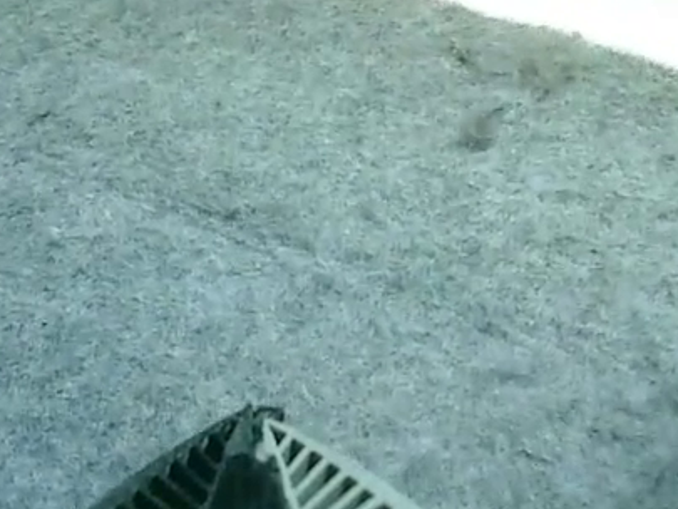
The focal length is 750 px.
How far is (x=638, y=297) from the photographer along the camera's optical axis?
0.802 ft

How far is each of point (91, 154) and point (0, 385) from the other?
0.310ft

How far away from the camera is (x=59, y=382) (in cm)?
22.1

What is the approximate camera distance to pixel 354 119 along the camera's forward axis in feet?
0.95

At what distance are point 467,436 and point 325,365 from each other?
4.6cm

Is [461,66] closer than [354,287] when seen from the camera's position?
No

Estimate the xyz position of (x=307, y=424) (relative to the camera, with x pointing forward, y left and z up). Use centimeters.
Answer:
(21.5, 0.9, -4.9)

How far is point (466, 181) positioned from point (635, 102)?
0.255 ft

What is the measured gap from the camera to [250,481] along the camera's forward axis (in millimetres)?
120

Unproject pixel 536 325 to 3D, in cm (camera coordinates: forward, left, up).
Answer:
(23.7, -6.1, -2.2)

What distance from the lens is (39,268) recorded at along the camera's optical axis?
245 mm

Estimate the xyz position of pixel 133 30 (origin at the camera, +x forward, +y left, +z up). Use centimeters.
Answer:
(31.6, 8.5, 9.2)

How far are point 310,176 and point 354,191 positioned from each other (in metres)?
0.02

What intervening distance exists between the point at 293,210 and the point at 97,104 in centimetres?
9.2

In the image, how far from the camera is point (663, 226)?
0.858 ft

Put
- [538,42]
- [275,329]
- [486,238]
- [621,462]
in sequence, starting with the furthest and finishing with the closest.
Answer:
[538,42], [486,238], [275,329], [621,462]

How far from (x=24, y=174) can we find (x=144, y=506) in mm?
196

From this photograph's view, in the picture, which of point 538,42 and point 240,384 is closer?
point 240,384

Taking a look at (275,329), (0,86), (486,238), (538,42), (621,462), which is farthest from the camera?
(538,42)

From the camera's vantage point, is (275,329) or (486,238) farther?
(486,238)

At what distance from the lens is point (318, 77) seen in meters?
0.30

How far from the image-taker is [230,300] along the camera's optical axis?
0.786 ft

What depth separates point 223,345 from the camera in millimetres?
230
